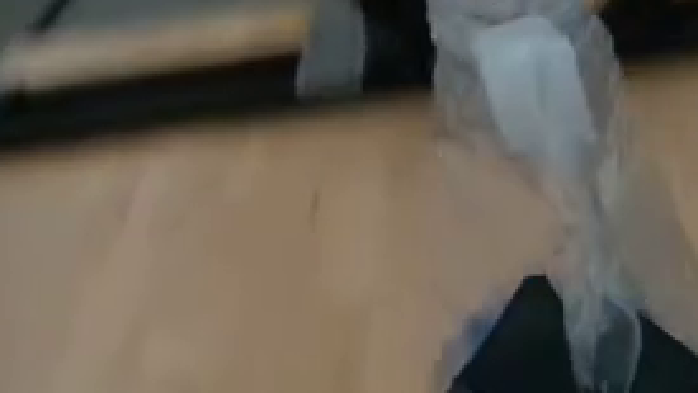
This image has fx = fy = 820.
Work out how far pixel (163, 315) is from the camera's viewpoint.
The camera sees pixel (163, 315) at a depth of 503 millimeters.
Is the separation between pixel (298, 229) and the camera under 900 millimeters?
Yes.
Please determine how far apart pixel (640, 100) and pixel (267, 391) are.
As the crow flies, pixel (640, 100) to pixel (267, 391) is 315 millimeters.
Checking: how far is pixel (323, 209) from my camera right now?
Pixel (323, 209) appears at a camera distance of 540 millimeters.
